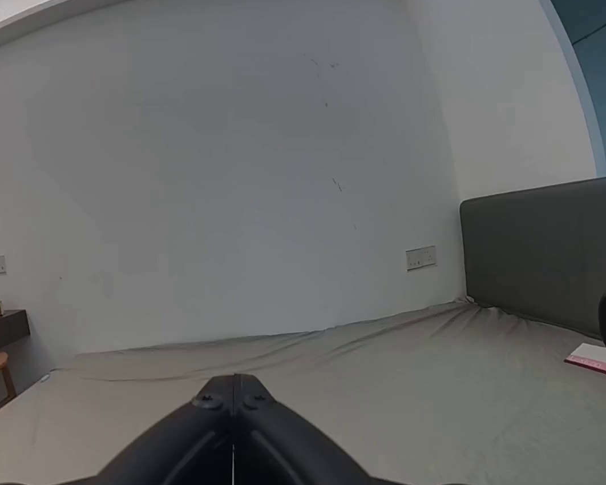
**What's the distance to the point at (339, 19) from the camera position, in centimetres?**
Roughly 149.3 cm.

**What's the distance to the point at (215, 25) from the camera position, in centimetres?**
Roughly 136.4 cm.

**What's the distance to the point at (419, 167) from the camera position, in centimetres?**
Roughly 157.7 cm.

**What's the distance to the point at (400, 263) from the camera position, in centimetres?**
Roughly 155.8 cm.

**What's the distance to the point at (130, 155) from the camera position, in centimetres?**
Roughly 129.9 cm.

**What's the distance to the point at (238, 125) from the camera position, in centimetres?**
Roughly 139.7 cm.

